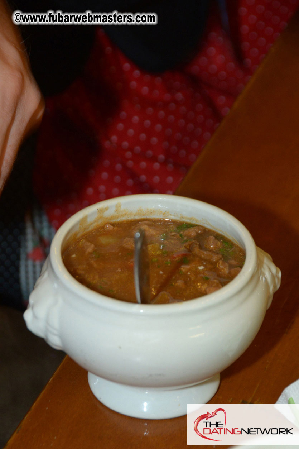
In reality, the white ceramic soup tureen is 6.1 in wide.
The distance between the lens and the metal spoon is 17.7 in.
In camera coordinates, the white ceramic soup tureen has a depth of 16.9 in.
